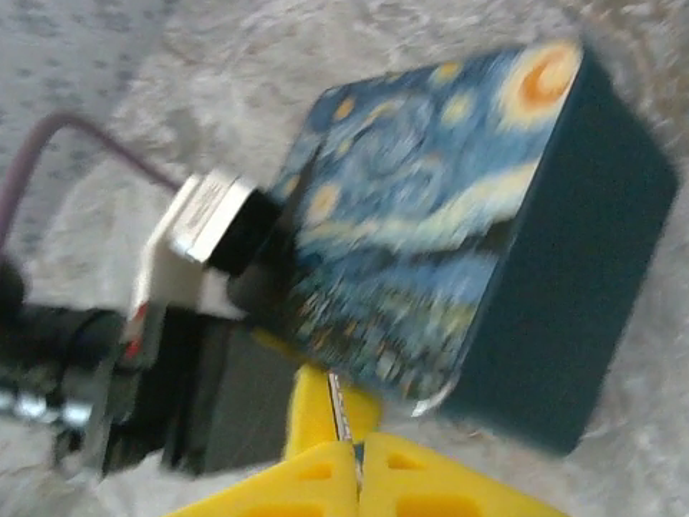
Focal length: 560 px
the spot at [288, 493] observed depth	2.9 inches
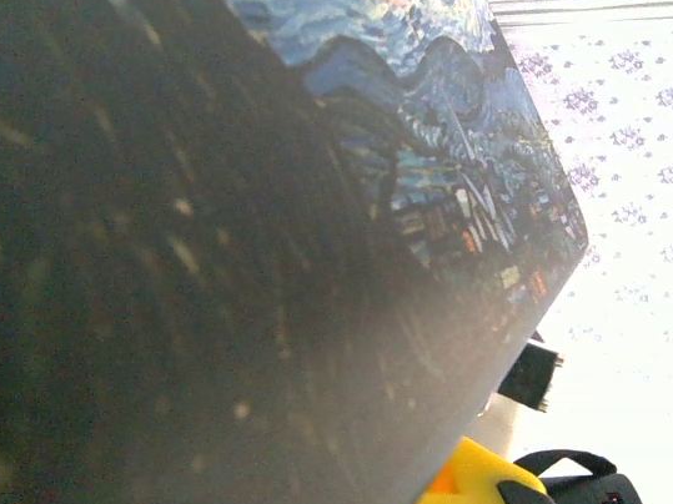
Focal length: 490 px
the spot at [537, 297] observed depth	3.9 inches
